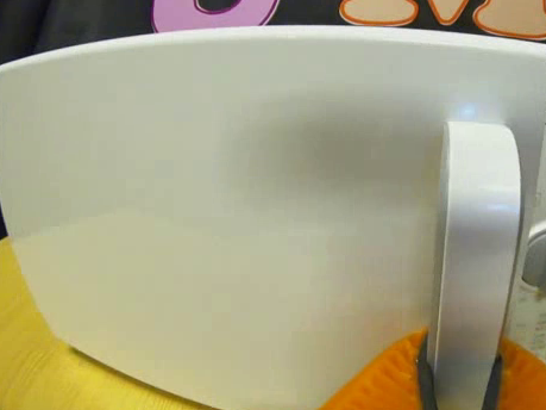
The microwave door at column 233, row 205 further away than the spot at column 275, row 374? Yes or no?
No
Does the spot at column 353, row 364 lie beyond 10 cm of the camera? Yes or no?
Yes
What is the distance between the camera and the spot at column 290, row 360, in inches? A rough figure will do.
6 in
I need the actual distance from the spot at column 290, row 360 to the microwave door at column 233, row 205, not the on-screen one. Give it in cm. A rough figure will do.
8 cm
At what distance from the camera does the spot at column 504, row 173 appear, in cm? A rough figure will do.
8 cm
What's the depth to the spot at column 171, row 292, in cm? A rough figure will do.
17 cm
